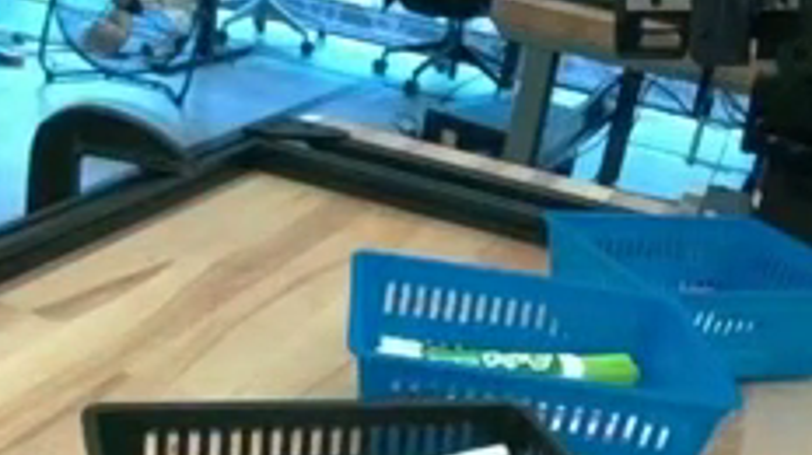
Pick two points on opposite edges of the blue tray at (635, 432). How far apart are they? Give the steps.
Actual span ≈ 16.9 cm
Opposite edges: (355, 284), (716, 429)
Span in the image = √((716 − 355)² + (429 − 284)²) = 389 px
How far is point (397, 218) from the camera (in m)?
0.754
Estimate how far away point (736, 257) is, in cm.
67.7
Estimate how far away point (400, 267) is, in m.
0.515
